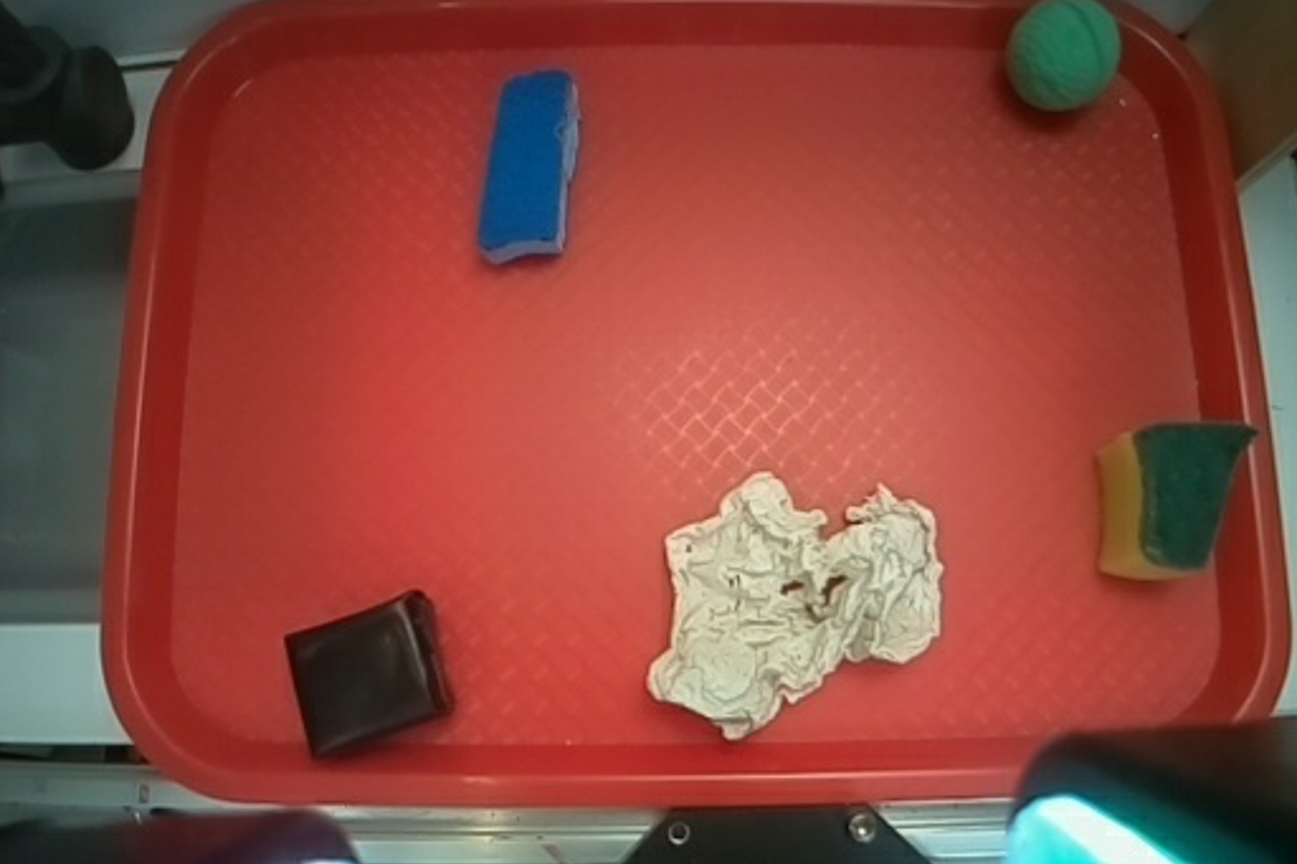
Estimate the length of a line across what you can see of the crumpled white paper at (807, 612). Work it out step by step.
Actual size ~ 8.5 cm
Endpoints: (675, 595), (942, 630)
Apparent size = sqrt((942 - 675)**2 + (630 - 595)**2) = 269 px
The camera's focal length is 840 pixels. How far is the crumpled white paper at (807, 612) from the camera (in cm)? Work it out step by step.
Distance from the camera = focal length * actual size / apparent size = 840 * 8.5 / 269 = 26.5 cm
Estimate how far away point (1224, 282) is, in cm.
27.9
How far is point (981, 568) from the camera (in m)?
0.276
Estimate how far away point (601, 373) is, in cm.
28.5
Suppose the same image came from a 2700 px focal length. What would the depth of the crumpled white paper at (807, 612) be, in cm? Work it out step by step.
Distance from the camera = focal length * actual size / apparent size = 2700 * 8.5 / 269 = 85.3 cm
